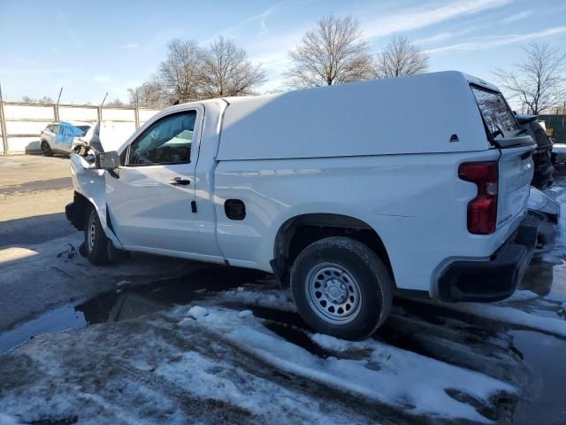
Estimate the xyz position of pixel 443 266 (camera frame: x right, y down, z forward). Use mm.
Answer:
(1113, 377, 3100)

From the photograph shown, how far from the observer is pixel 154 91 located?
47.5 m

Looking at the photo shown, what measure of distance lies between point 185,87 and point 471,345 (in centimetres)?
4589

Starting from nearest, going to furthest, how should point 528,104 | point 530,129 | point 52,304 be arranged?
1. point 52,304
2. point 530,129
3. point 528,104

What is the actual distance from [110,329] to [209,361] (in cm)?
115

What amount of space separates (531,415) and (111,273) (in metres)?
4.67

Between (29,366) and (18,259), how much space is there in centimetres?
331

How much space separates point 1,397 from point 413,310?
337 centimetres

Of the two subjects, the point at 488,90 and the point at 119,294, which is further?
the point at 119,294

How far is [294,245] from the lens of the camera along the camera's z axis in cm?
414

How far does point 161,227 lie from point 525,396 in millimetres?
3554

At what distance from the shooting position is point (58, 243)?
6.87 meters

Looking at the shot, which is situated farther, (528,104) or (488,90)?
(528,104)

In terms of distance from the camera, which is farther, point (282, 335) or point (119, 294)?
point (119, 294)

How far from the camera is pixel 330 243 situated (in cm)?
354

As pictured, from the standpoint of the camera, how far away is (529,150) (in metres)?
3.71

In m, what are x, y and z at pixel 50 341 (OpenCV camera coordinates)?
(-1.90, 1.06, 3.67)

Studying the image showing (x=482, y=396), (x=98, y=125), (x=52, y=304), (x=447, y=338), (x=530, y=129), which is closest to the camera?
(x=482, y=396)

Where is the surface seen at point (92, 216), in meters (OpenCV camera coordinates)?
(-2.46, 0.05, 5.77)

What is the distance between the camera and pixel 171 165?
452cm

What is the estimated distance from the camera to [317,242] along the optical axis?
366 centimetres

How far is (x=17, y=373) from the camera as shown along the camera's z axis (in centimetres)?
316

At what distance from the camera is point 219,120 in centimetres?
425
